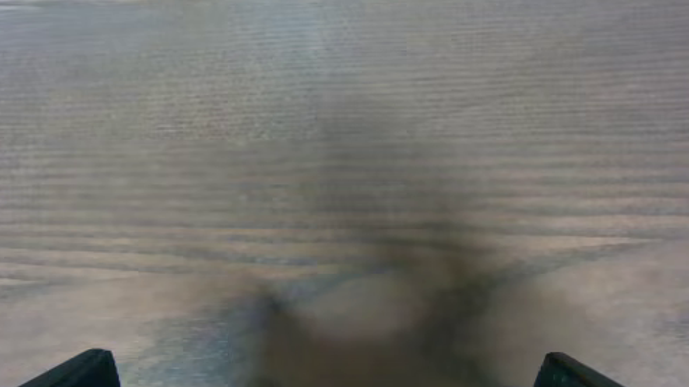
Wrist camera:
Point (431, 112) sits 230 mm from the camera.
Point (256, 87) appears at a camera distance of 241 mm.
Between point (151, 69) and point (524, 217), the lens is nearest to point (524, 217).
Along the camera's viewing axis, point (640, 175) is 210 mm out.
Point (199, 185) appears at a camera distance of 212 mm.
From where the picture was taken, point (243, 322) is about 181 mm away.
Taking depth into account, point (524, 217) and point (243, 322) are 128 mm apart.
